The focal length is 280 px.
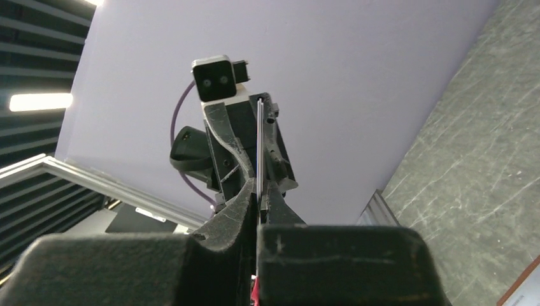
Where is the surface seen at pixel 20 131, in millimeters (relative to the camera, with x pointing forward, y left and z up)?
(2297, 2139, 169)

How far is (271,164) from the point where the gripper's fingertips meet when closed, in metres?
0.051

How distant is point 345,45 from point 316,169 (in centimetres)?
32.4

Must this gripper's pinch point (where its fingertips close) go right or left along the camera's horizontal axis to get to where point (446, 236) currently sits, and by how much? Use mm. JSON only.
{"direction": "right", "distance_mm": 302}

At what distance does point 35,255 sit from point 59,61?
3209mm

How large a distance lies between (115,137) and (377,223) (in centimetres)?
75.6

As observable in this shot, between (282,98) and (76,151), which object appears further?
(76,151)

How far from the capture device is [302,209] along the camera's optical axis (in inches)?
31.67

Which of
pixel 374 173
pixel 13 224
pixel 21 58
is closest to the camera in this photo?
pixel 374 173

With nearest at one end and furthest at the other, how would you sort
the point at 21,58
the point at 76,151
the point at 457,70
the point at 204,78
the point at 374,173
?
the point at 204,78, the point at 457,70, the point at 374,173, the point at 76,151, the point at 21,58

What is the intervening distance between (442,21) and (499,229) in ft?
1.597

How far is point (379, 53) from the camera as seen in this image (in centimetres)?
66.4

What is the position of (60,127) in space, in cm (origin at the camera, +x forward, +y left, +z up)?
(267.7, 210.4, 24.0)

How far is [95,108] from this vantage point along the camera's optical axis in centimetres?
76.6

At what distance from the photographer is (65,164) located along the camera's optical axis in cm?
80.7

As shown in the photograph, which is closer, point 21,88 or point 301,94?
point 301,94

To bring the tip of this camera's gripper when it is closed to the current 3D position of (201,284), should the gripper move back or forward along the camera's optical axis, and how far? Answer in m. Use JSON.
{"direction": "back", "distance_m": 0.107}

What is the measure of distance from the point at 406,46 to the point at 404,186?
33.5 centimetres

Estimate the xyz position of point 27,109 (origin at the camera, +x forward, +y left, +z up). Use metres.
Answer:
(1.972, 1.790, 0.306)

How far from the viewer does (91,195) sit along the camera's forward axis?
363.7cm

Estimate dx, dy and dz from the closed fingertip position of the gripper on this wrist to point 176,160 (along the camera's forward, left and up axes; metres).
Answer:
(0.195, 0.117, 0.008)

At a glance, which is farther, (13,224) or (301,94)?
(13,224)

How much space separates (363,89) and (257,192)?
635 millimetres

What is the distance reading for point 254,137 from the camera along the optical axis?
0.270 meters

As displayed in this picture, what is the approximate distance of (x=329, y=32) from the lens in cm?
65.7

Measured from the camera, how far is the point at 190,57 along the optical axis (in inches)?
27.55

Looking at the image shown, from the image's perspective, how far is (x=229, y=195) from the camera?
0.822ft
